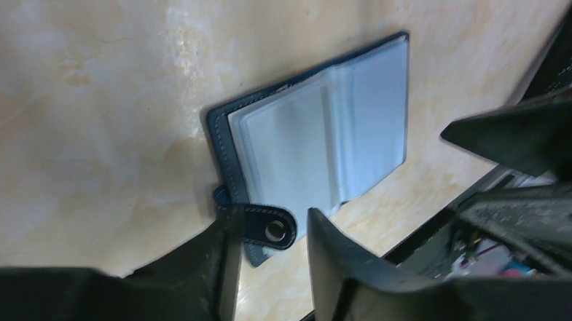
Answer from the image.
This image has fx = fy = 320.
**Question:** How far are the tips of the gripper jaws from the card holder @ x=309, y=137, in inches?
**Answer:** 2.1 inches

